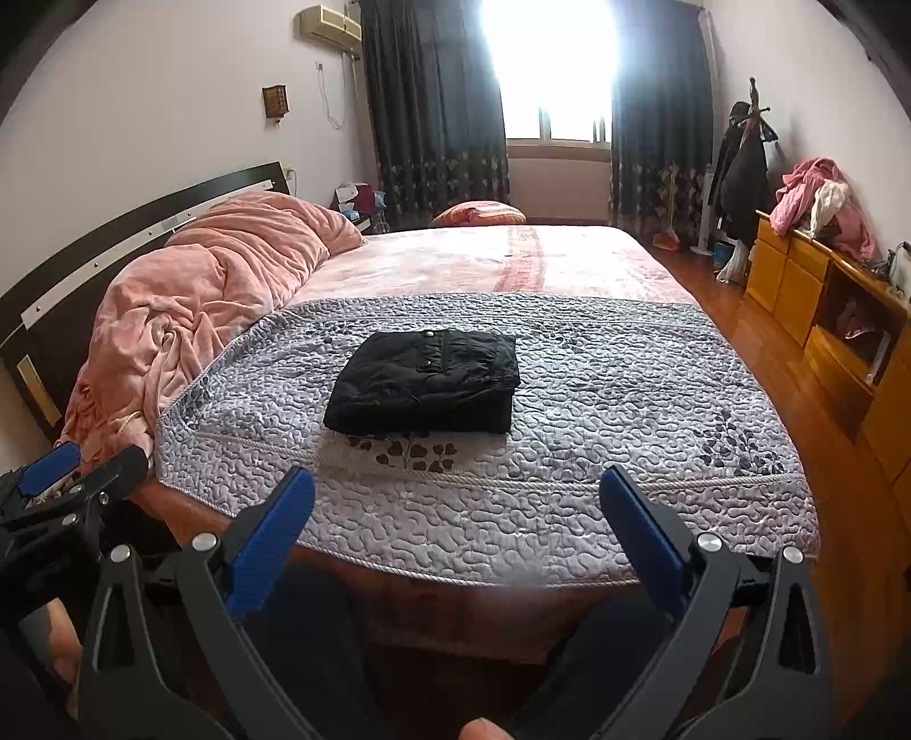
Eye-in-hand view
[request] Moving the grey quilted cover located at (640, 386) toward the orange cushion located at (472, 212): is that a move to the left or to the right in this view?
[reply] Left
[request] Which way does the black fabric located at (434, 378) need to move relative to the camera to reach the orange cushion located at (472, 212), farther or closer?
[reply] Farther
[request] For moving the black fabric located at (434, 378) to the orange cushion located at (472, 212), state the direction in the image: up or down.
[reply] Up
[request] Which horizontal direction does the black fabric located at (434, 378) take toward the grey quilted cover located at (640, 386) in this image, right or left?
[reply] Right
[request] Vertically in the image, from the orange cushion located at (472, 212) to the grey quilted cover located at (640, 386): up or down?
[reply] Down
